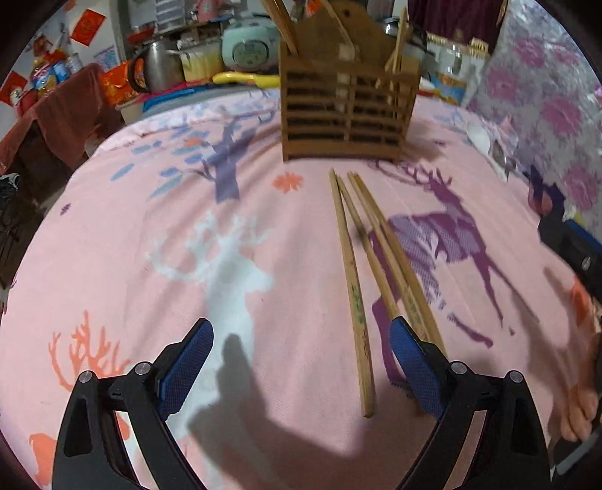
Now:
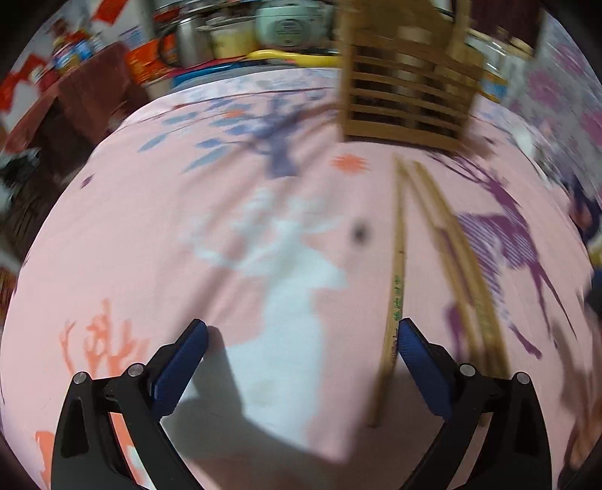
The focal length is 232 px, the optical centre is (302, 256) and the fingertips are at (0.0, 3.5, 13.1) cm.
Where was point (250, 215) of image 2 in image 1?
[199, 235]
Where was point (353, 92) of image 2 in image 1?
[289, 115]
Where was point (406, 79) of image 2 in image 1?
[341, 97]
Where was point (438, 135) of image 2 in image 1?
[379, 145]
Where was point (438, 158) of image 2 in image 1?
[378, 166]
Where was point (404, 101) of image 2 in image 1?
[341, 118]
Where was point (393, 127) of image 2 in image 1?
[333, 143]
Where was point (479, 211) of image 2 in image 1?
[417, 211]
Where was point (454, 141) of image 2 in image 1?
[396, 149]
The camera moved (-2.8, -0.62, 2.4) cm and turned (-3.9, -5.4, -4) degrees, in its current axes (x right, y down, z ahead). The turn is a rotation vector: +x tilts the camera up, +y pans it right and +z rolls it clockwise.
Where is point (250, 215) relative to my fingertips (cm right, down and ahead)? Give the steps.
Same point in image 1: (199, 235)
Lens distortion: too large to triangulate
Depth by eye ~ 14.9 cm
Right of the camera = (x - centre x) * depth / focal length = (250 - 302) * 14.9 / 232 = -3.3 cm
Down from the camera = (y - centre y) * depth / focal length = (215 - 256) * 14.9 / 232 = -2.6 cm
Offset = (right, down, depth) - fingertips = (-3.3, -2.6, 14.9) - (0.0, 3.5, 13.1) = (-3.3, -6.1, 1.8) cm
Would closing now pinch that exact spot? no
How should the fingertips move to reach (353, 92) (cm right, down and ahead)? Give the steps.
Same point in image 1: (289, 115)
Lens distortion: too large to triangulate
Depth by eye ~ 16.5 cm
Right of the camera ~ 4.5 cm
Down from the camera ~ -14.6 cm
Offset = (right, down, depth) - fingertips = (4.5, -14.6, 16.5) - (0.0, 3.5, 13.1) = (4.5, -18.1, 3.4) cm
Would closing now pinch that exact spot? no
